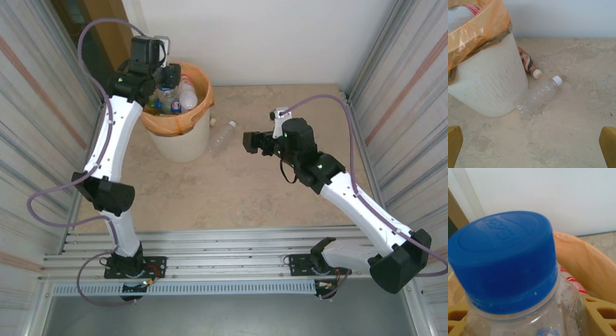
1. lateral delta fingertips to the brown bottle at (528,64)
left: 0.4 inches
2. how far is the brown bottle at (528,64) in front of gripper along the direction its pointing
16.2 inches
